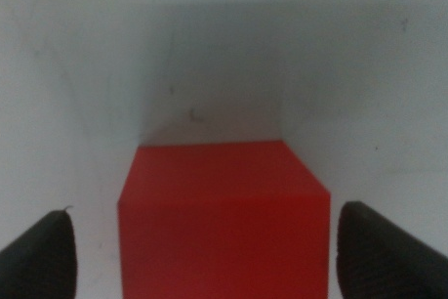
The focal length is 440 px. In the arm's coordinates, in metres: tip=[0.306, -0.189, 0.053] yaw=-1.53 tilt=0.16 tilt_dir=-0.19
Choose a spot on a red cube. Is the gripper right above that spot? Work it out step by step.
Red cube: pixel (224, 219)
Where the gripper would land: (210, 234)
Offset right in the image: about 0.002 m
Offset up in the image: about 0.009 m
Image right, in the arm's axes = (cos(yaw), sin(yaw)) = (cos(-1.53), sin(-1.53)) = (0.041, -0.999)
Image up, in the arm's axes = (-sin(yaw), cos(yaw)) = (0.999, 0.041)
Move = offset right * image right + offset up * image up = 0.002 * (0.041, -0.999) + 0.009 * (0.999, 0.041) = (0.009, -0.002) m
Target = tip + move = (0.306, -0.189) + (0.009, -0.002) = (0.315, -0.191) m
Length of the move = sqrt(0.009^2 + (-0.002)^2) = 0.009 m
Lined up (within 0.02 m)? 0.009 < 0.02, so yes
